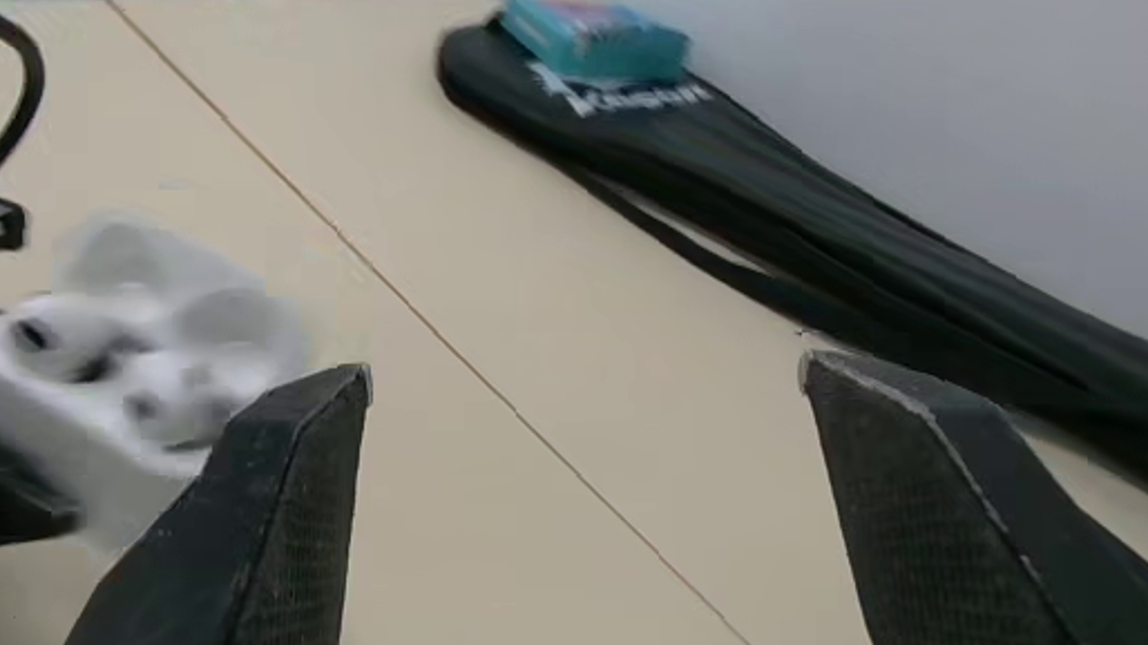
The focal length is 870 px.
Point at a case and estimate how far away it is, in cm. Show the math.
Position in the image: (139, 360)
Opposite edges: (26, 459), (228, 264)
Size in the image = √((228 − 26)² + (459 − 264)²) = 281 px
Real size ≈ 4.9 cm
Depth = focal length × real size ÷ size in the image = 870 × 4.9 ÷ 281 = 15.2 cm
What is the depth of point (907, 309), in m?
0.474
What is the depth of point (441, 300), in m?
0.441
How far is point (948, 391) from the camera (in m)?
0.081
